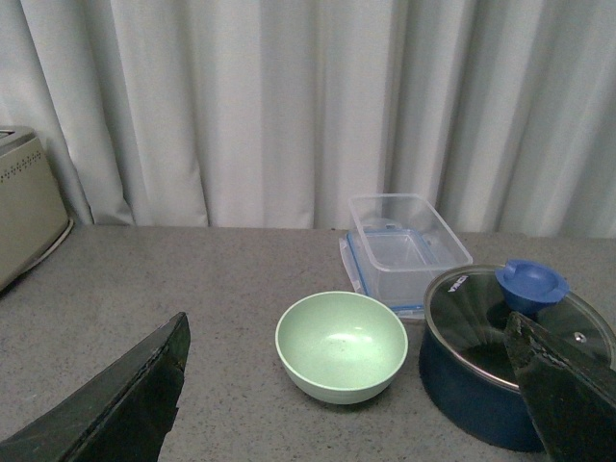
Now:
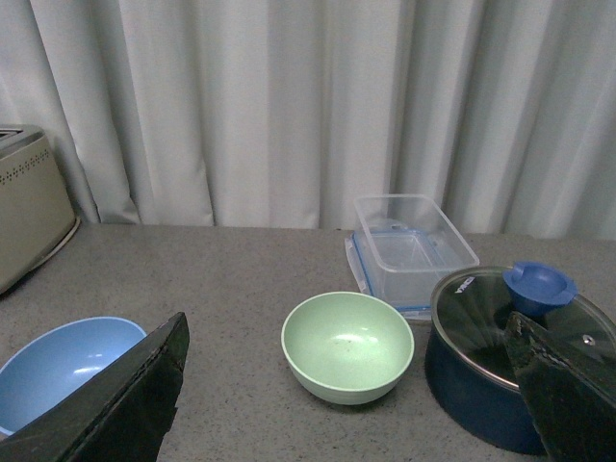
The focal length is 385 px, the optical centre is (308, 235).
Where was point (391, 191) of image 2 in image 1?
[385, 190]
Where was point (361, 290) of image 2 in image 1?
[355, 289]
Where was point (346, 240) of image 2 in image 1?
[341, 239]
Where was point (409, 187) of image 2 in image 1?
[403, 186]
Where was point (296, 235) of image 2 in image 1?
[291, 235]
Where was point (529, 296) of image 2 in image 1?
[521, 294]
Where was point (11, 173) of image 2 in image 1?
[2, 175]
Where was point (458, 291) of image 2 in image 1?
[451, 289]
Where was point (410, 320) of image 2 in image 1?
[404, 320]
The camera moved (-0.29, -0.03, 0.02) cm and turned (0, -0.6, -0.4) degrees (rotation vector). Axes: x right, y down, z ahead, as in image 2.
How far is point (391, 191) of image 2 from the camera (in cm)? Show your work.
Match in image 1: (385, 190)
Lens distortion: small
Corrected for the turn = (385, 190) rotated by (0, 0.6, 0.4) degrees = (390, 190)
Shift in x = 390 - 391 = -1 px, too small to triangulate
Depth ≈ 68.4 cm
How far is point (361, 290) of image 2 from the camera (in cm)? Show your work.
Match in image 1: (355, 289)
Lens distortion: small
Corrected for the turn = (355, 289) rotated by (0, 0.6, 0.4) degrees = (359, 289)
Shift in x = 359 - 361 = -2 px, too small to triangulate
Depth ≈ 52.0 cm
